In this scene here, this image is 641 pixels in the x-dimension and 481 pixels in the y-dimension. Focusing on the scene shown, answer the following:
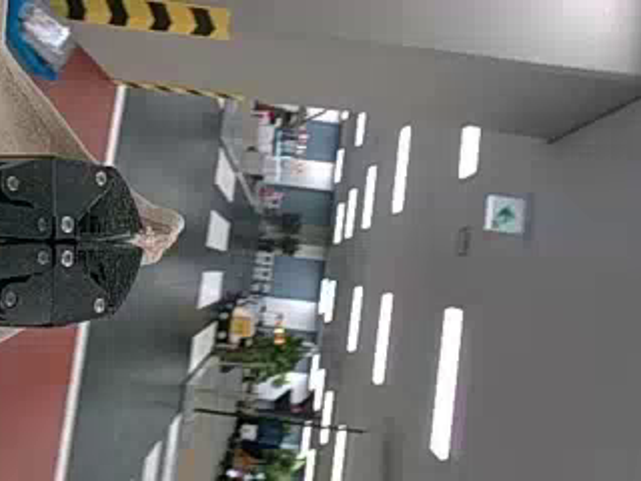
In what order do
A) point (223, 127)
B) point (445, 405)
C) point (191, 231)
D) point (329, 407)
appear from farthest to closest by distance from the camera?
point (329, 407)
point (223, 127)
point (191, 231)
point (445, 405)

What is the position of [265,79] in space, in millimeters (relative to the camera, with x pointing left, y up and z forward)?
(296, 856, 2284)

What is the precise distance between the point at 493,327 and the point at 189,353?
13.883ft

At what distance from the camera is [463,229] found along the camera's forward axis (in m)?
3.877

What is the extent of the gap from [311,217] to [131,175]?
11.576 meters

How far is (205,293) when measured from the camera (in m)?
6.511

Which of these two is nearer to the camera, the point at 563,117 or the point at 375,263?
the point at 563,117

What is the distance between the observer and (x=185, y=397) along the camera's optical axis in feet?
19.292

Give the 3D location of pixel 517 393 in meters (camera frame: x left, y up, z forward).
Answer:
(-1.196, -0.935, 2.735)

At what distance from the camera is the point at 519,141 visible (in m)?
3.102

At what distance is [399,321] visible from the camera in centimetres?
552.8

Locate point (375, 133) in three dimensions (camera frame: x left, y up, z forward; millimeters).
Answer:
(-1119, 2224, 9107)

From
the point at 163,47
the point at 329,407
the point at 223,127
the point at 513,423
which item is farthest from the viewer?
the point at 329,407

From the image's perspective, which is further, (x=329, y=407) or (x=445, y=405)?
(x=329, y=407)

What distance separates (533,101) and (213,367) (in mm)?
6844

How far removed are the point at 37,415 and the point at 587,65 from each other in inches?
122.65

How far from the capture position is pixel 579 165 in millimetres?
2437

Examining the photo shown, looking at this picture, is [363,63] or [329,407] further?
[329,407]

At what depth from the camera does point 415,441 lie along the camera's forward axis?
4.371m

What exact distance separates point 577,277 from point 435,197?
8.357 feet

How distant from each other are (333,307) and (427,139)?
6.916 meters

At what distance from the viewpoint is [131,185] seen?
3093 millimetres

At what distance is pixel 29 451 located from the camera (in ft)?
6.999
